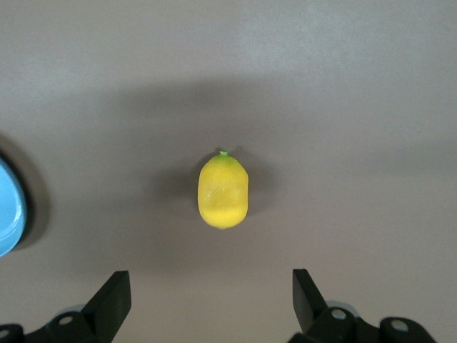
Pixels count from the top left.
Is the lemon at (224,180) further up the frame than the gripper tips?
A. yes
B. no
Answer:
A
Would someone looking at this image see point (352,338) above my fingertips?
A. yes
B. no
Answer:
B
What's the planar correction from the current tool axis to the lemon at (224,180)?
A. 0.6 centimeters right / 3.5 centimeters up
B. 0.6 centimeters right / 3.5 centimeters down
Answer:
A
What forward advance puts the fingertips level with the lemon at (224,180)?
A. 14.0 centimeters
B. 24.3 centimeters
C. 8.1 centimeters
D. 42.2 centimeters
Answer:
A
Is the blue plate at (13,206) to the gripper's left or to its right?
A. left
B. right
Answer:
A
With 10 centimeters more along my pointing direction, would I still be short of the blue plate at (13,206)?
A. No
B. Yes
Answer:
B
